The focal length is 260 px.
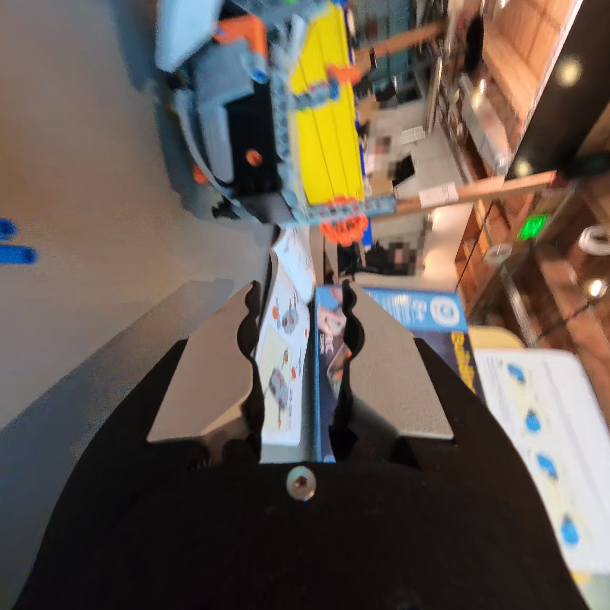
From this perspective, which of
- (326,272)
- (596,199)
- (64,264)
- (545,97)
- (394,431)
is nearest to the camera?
(394,431)

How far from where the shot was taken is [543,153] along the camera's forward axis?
2718 mm

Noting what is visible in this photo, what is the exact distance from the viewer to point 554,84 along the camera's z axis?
7.230 feet

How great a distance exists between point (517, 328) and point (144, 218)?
6.319 metres

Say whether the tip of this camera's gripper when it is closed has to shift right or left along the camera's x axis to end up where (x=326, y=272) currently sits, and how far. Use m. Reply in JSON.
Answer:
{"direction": "right", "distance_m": 0.051}

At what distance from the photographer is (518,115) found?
3.911m

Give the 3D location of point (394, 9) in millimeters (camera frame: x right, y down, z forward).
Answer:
(1723, -5702, 4931)

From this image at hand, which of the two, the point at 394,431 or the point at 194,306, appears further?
the point at 194,306

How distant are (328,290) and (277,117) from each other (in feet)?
0.851

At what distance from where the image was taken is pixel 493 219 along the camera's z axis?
16.350 feet

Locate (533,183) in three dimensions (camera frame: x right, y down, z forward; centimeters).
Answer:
(267.6, -142.6, 299.6)

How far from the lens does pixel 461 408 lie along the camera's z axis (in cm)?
6.8

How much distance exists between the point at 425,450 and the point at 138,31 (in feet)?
0.754

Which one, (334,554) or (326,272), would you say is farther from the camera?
(326,272)

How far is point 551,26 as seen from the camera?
3.361 m

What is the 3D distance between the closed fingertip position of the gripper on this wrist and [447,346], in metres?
0.293

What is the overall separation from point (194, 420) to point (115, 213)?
0.103 m

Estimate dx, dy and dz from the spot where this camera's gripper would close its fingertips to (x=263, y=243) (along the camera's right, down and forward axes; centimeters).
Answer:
(-4.1, -5.0, 11.3)

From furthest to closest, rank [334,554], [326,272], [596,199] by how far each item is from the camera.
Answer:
1. [596,199]
2. [326,272]
3. [334,554]

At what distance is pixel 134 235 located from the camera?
0.122m

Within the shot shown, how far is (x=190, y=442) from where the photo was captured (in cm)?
6.1

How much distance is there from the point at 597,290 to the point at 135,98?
4593mm

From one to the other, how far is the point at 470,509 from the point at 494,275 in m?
5.810

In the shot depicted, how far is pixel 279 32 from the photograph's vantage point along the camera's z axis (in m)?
0.139

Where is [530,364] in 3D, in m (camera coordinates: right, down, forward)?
(0.378, 0.101, 0.430)

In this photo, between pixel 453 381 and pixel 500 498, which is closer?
pixel 500 498

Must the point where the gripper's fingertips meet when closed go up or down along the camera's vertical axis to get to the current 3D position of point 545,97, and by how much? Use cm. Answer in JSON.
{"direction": "up", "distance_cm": 184.4}
